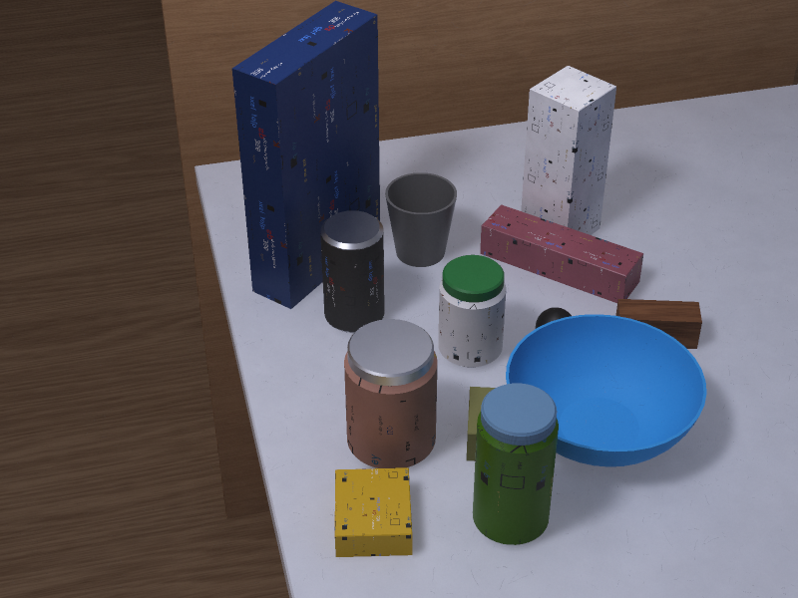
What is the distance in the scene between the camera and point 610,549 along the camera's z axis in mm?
1232

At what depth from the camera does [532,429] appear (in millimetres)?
1146

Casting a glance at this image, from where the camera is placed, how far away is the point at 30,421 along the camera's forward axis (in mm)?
2468

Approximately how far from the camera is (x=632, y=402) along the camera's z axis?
137.1 cm

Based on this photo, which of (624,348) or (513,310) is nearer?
(624,348)

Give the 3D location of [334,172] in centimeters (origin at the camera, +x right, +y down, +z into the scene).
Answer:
(-7.0, -13.7, 146.2)

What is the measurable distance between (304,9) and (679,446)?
75.8 cm

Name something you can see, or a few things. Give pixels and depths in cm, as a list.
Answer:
- box (307, 144): 139.6 cm

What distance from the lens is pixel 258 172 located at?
139.6cm

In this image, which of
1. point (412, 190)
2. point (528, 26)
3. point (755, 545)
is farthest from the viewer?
point (528, 26)

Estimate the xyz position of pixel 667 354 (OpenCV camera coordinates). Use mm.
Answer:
(272, 56, 1361)

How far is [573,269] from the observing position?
150.6 centimetres

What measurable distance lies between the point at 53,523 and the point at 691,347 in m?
1.272

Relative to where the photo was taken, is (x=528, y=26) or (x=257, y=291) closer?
(x=257, y=291)

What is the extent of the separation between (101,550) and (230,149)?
0.789 meters

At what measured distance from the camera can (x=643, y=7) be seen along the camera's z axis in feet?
6.039

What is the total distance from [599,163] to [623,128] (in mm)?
263

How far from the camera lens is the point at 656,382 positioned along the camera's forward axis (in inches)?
53.82
